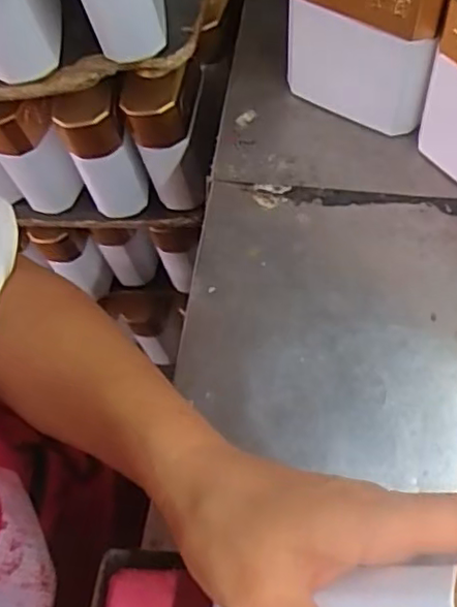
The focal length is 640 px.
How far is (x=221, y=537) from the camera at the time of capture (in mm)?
230

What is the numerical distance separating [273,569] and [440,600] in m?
0.054

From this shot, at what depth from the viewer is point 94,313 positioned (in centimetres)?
35.9

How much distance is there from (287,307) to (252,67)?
0.235 metres

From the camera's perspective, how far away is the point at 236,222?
449 millimetres

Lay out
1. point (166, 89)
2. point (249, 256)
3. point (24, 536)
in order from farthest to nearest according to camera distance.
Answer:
point (166, 89)
point (249, 256)
point (24, 536)

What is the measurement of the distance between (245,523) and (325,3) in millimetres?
349

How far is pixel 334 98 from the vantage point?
1.626 feet

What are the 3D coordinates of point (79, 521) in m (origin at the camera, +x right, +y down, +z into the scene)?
(-0.087, 0.128, 0.398)

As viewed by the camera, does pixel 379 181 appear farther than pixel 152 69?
No

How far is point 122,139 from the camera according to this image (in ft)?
1.976

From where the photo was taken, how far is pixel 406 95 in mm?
452

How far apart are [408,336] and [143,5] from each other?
0.322 m

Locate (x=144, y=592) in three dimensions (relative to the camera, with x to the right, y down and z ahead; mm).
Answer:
(-35, 121, 285)

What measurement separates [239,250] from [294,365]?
0.093m

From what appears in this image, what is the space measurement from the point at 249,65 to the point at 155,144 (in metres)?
0.115

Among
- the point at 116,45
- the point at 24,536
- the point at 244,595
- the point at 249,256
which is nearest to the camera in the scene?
the point at 244,595

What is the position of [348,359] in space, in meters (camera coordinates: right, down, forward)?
(0.073, 0.034, 0.387)

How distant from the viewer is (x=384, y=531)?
223 mm

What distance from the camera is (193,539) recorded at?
235mm

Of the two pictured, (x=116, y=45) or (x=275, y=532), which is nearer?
(x=275, y=532)

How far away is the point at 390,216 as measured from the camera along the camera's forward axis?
448 millimetres

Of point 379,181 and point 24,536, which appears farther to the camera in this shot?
point 379,181
